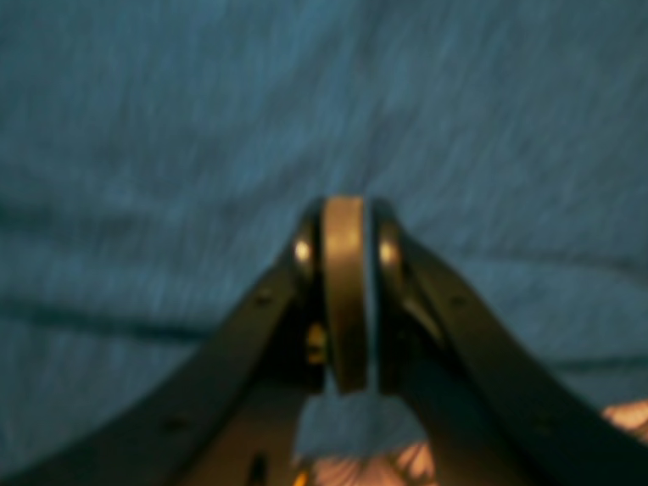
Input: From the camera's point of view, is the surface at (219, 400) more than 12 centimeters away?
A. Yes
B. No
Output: B. No
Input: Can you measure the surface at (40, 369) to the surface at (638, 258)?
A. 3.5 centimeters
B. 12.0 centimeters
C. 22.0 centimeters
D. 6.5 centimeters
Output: C. 22.0 centimeters
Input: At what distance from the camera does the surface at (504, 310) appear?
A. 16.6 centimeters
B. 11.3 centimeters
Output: A. 16.6 centimeters
